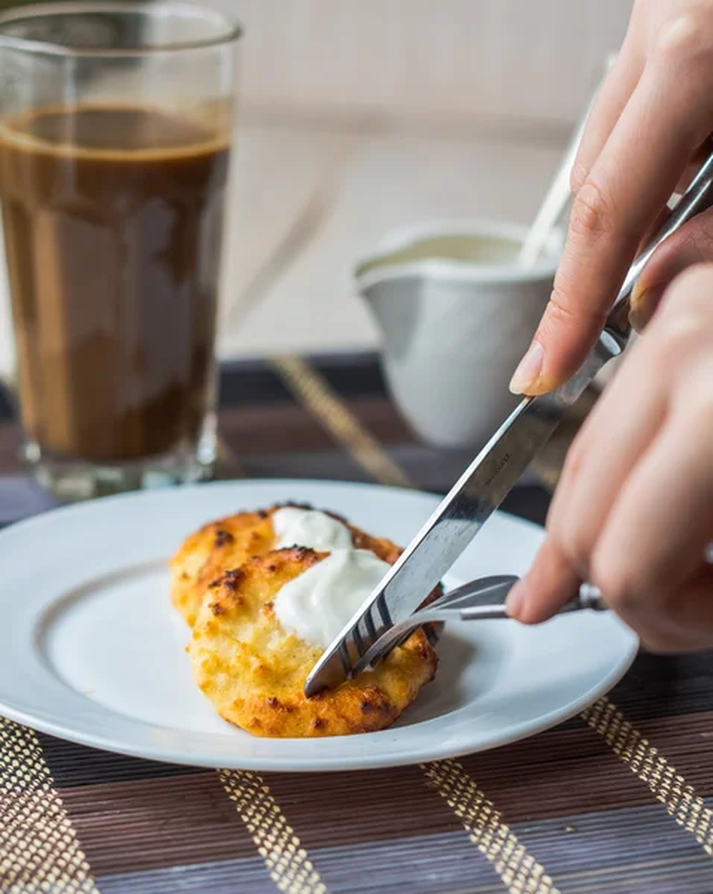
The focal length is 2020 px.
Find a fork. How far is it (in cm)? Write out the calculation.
Position in the image: (463, 608)
Edges: (343, 656), (591, 584)
Size in pixels = sqrt((591 - 343)^2 + (656 - 584)^2) = 258 px
Physical size ≈ 7.8 cm
Distance from the camera = focal length * physical size / size in pixels = 2020 * 7.8 / 258 = 61.1 cm
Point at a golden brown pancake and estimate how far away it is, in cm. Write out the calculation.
Position in the image: (284, 660)
Edges: (200, 616), (403, 708)
Size in pixels = sqrt((403 - 200)^2 + (708 - 616)^2) = 223 px
Physical size ≈ 7.0 cm
Distance from the camera = focal length * physical size / size in pixels = 2020 * 7.0 / 223 = 63.4 cm
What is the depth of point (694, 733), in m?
0.65
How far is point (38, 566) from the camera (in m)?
0.72
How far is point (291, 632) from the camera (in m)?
0.64
